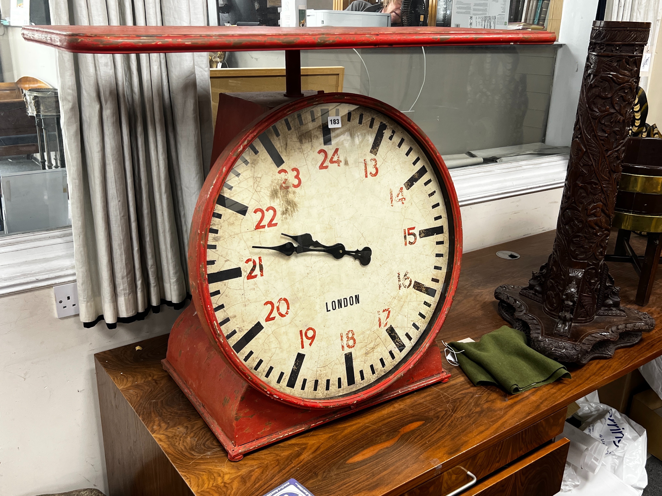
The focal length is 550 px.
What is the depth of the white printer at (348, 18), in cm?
156.1
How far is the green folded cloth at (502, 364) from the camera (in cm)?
110.4
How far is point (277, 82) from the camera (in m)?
1.249
